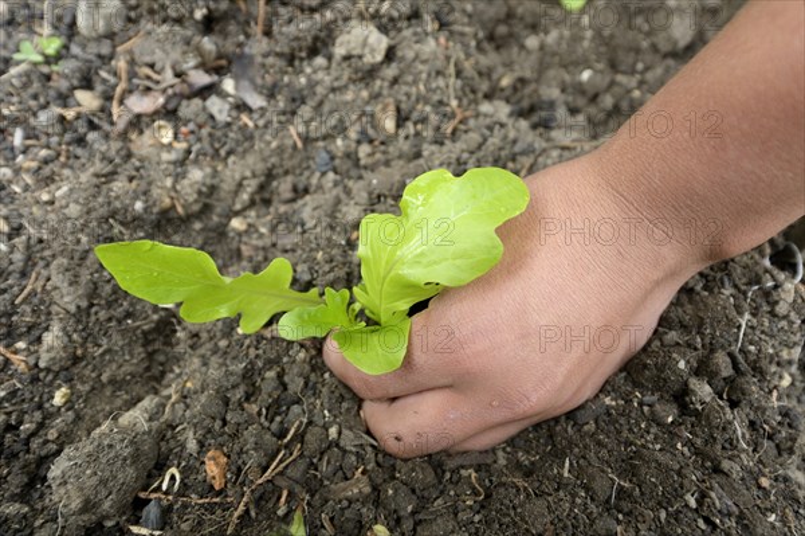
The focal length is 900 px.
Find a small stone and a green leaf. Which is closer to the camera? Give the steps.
Small stone: at (362, 45), depth ≈ 33.6 cm
Green leaf: at (203, 284), depth ≈ 25.9 cm
Depths: 25.9 < 33.6
Closer: green leaf
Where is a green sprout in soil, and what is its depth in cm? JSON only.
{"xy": [385, 257], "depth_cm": 25.7}
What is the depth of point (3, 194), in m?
0.300
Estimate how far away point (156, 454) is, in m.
0.273
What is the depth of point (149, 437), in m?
0.274
